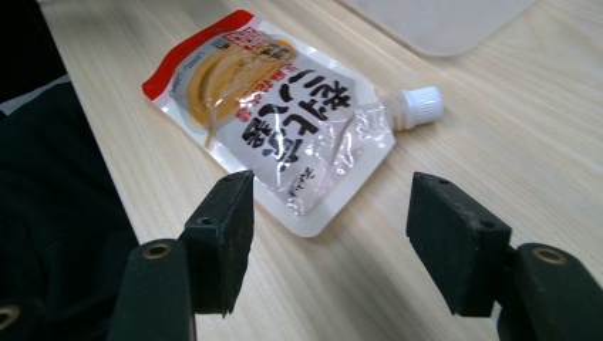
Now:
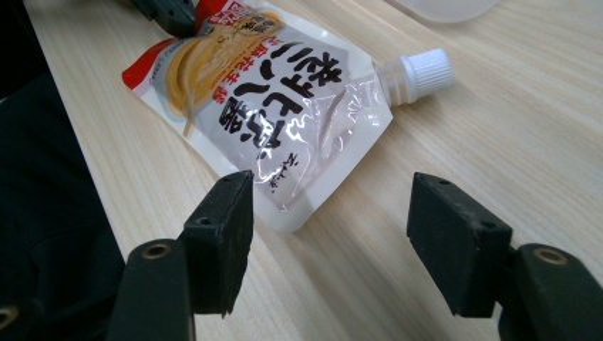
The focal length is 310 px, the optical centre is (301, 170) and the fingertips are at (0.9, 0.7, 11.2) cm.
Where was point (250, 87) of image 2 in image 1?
[271, 108]
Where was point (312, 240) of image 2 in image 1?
[327, 246]
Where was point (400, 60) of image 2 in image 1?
[401, 93]
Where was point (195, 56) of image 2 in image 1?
[216, 75]
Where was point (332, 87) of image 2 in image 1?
[342, 111]
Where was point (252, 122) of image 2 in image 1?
[273, 139]
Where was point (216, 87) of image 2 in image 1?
[240, 106]
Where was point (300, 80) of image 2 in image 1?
[316, 104]
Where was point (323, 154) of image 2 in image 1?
[336, 169]
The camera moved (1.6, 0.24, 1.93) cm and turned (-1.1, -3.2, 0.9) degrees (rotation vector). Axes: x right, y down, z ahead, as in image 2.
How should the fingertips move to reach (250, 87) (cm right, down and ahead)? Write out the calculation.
Match in image 1: (271, 108)
Lens distortion: small
With the camera's turn undone = (271, 108) rotated by (1.1, 3.2, -0.9) degrees = (287, 102)
Disparity in x = 287 - 250 = 37 px
Pixels from centre = 287 - 301 = -14 px
Depth = (focal length * move right - pixels from centre * move ahead) / disparity = (310 * 1.6 - (-14) * 1.93) / 37 = (496 - (-27.02)) / 37 = 523.02 / 37 = 14.1 cm
Right of the camera = (x - centre x) * depth / focal length = (250 - 301) * 14.1 / 310 = -2.3 cm
Down from the camera = (y - centre y) * depth / focal length = (87 - 170) * 14.1 / 310 = -3.8 cm
Offset = (right, down, depth) - fingertips = (-2.3, -3.8, 14.1) - (0.9, 0.7, 11.2) = (-3.2, -4.5, 2.9) cm
Between the fingers? no
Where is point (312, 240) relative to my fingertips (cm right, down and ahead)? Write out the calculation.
Match in image 1: (327, 246)
Lens distortion: small
With the camera's turn undone = (327, 246) rotated by (1.1, 3.2, -0.9) degrees = (346, 240)
Disparity in x = 346 - 312 = 34 px
Pixels from centre = 346 - 301 = 45 px
Depth = (focal length * move right - pixels from centre * move ahead) / disparity = (310 * 1.6 - 45 * 1.93) / 34 = (496 - 86.85) / 34 = 409.15 / 34 = 12.0 cm
Right of the camera = (x - centre x) * depth / focal length = (312 - 301) * 12.0 / 310 = 0.4 cm
Down from the camera = (y - centre y) * depth / focal length = (240 - 170) * 12.0 / 310 = 2.7 cm
Offset = (right, down, depth) - fingertips = (0.4, 2.7, 12.0) - (0.9, 0.7, 11.2) = (-0.5, 2.0, 0.8) cm
Between the fingers? no
